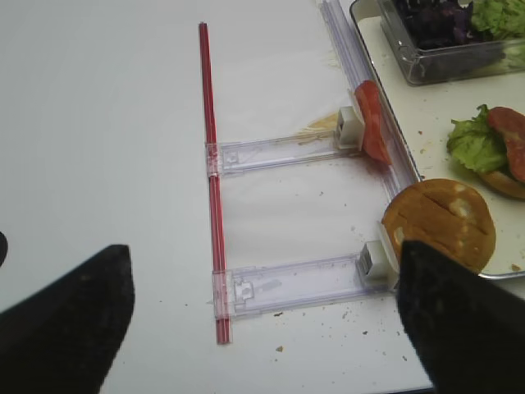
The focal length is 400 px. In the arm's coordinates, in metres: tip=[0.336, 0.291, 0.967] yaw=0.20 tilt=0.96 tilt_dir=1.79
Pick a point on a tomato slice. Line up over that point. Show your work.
Tomato slice: pixel (367, 92)
Where the gripper would land: (272, 376)
Gap right in the picture ~ 0.095 m
Gap up in the picture ~ 0.231 m
Picture right, in the arm's axes = (cos(yaw), sin(yaw)) = (cos(0.20), sin(0.20)) = (0.980, 0.199)
Picture up, in the arm's axes = (-sin(yaw), cos(yaw)) = (-0.199, 0.980)
Move = gap right * picture right + gap up * picture up = 0.095 * (0.980, 0.199) + 0.231 * (-0.199, 0.980) = (0.047, 0.245) m
Goal = tip + move = (0.336, 0.291) + (0.047, 0.245) = (0.383, 0.536) m
Distance to move = sqrt(0.047**2 + 0.245**2) = 0.249 m
Lined up before the move (within 0.02 m)? 0.249 >= 0.02, so no
